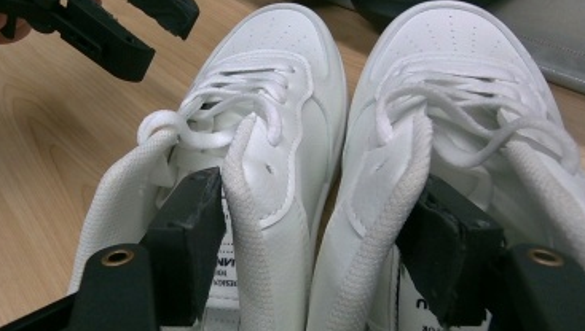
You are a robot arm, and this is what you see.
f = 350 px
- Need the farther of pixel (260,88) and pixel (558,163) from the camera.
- pixel (260,88)
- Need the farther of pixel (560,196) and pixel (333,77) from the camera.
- pixel (333,77)
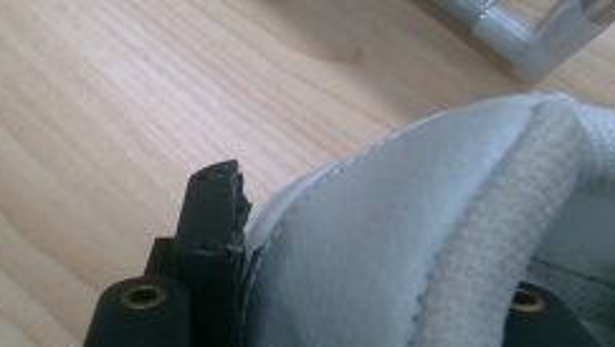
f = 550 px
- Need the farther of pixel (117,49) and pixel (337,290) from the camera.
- pixel (117,49)
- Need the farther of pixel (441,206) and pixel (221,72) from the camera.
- pixel (221,72)
